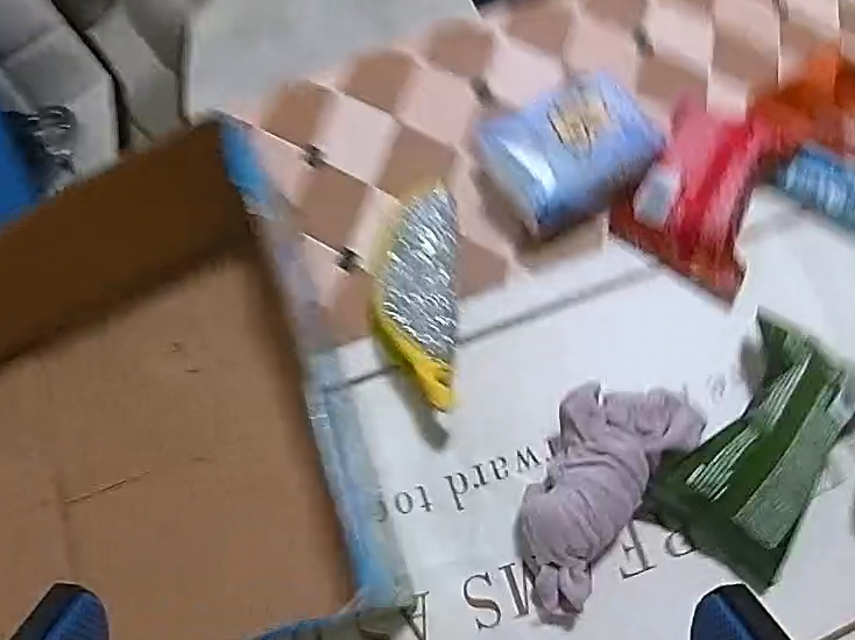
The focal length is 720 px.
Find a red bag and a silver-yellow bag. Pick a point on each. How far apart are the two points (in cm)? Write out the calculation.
Red bag: at (701, 191), depth ≈ 35.6 cm
Silver-yellow bag: at (419, 288), depth ≈ 38.0 cm
Difference across the image ≈ 16.3 cm
Depth difference = 38.0 − 35.6 = 2.4 cm
Total distance = √(difference across the image² + depth difference²) = √(16.3² + 2.4²) = 16.5 cm
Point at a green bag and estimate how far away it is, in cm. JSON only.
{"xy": [765, 464], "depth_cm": 30.1}
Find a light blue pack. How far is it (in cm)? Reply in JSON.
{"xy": [569, 151], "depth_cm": 38.3}
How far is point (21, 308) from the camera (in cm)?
41.8
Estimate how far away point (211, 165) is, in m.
0.369
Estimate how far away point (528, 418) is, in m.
0.373
